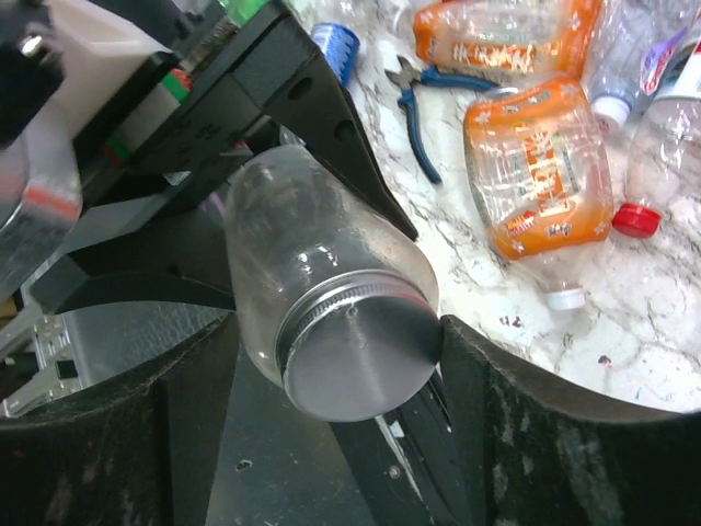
**Suppose the image is cut in two down the middle and only the right piece is saved. Is the bottle located at (533, 143) in the saved piece?**
yes

**Should I tell someone to clear more table space for the red cap located at (633, 219) than for the bottle located at (533, 143)?**
no

